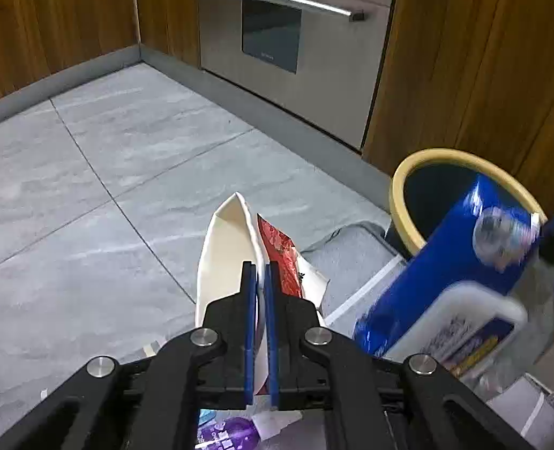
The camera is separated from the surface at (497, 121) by 423 mm.
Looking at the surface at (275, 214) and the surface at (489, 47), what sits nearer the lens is the surface at (489, 47).
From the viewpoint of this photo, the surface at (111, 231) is 633 mm away.
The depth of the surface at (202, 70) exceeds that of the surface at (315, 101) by 250 mm.
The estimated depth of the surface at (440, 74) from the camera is 455 mm.
